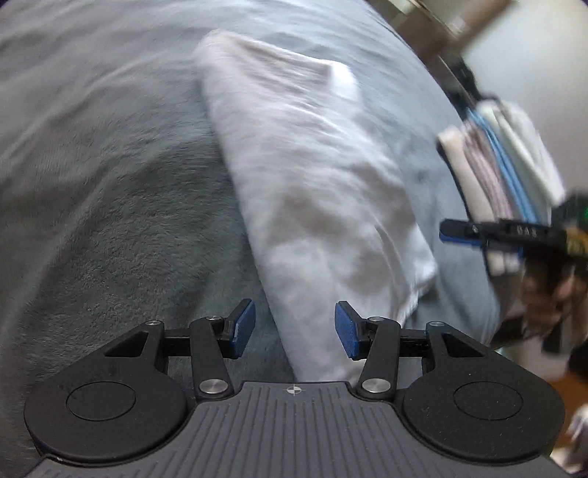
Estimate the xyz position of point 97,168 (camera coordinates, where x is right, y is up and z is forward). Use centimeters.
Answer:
(-15.9, 5.8, 17.7)

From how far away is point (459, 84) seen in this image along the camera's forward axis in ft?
4.165

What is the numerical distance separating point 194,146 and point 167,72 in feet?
0.397

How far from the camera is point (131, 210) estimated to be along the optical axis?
7.21 inches

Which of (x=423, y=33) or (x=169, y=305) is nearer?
(x=169, y=305)

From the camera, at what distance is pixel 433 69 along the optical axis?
1.399 meters

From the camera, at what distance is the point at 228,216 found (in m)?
0.216

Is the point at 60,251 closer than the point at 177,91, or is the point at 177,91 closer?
the point at 60,251

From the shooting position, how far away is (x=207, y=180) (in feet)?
0.714

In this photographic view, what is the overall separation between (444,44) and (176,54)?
1940 mm

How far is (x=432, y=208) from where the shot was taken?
15.51 inches

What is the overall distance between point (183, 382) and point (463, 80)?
1.901 m

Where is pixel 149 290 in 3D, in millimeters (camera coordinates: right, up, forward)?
(-101, -36, 173)

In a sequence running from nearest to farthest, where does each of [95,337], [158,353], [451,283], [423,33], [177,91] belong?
[158,353]
[95,337]
[177,91]
[451,283]
[423,33]

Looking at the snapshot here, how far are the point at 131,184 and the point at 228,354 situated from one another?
16.3 cm

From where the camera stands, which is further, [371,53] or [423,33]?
[423,33]

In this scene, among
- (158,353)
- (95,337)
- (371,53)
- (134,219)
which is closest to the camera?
(158,353)

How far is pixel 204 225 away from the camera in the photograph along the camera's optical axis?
0.207 meters

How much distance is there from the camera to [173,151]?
212 millimetres

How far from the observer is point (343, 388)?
0.061 meters

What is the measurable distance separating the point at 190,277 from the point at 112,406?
150 millimetres

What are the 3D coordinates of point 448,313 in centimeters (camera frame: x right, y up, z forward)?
(22.1, -10.5, 33.5)

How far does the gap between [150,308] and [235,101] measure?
17.9 centimetres
